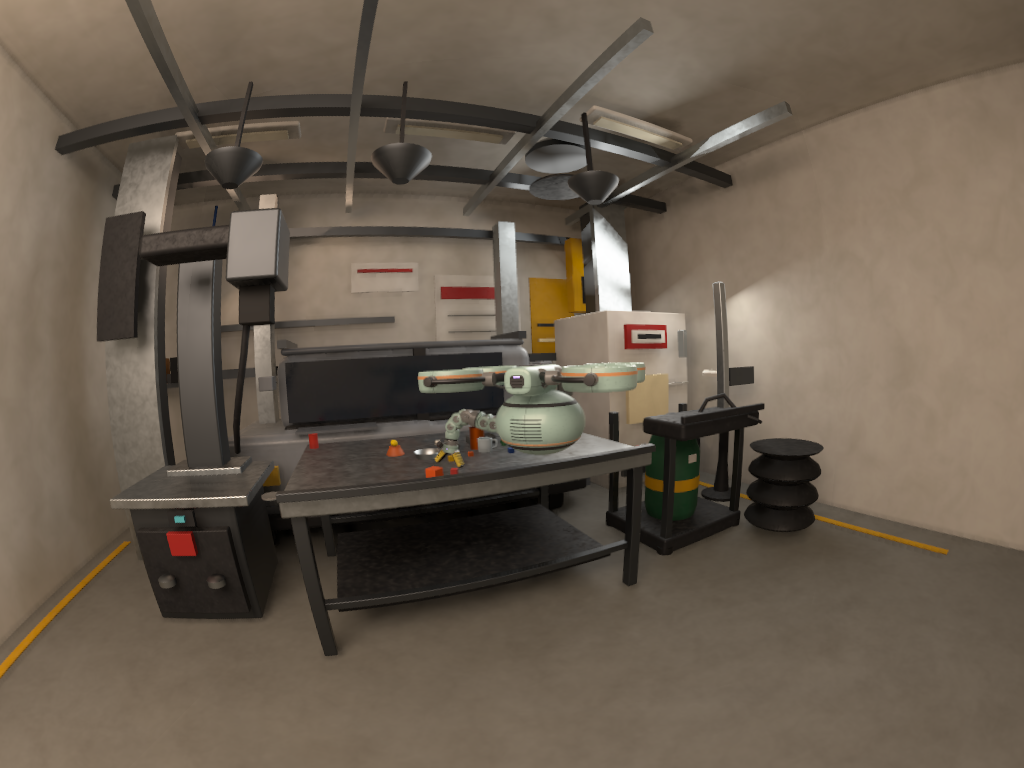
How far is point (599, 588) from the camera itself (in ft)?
7.488

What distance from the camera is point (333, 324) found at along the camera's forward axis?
4.349 m

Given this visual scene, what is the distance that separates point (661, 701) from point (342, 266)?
15.956 feet

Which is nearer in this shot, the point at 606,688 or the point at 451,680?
the point at 606,688

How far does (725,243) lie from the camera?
12.873 ft

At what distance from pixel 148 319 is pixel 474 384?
266.7cm

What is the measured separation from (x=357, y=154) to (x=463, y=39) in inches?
74.21

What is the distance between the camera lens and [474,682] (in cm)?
150.7

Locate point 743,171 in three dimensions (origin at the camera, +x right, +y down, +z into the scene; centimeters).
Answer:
(243.0, -223.1, 350.8)

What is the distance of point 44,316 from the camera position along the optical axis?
1619 millimetres

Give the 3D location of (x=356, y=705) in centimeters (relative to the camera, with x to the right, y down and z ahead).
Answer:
(-65.3, 135.1, 129.8)

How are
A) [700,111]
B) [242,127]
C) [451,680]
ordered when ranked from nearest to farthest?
[451,680] → [242,127] → [700,111]

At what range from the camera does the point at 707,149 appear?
9.496ft

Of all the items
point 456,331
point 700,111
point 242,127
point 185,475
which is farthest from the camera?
point 456,331

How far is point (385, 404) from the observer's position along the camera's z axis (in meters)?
3.271

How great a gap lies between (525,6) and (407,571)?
11.115 ft

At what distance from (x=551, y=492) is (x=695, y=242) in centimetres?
324.6

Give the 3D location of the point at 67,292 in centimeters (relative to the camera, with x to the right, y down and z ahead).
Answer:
(-356.4, -73.4, 189.9)

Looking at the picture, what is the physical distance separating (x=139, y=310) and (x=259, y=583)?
212.0 centimetres

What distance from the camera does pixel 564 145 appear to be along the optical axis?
122.22 inches

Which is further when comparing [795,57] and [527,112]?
[527,112]

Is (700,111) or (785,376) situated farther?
(785,376)

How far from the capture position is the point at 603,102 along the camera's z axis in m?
2.822
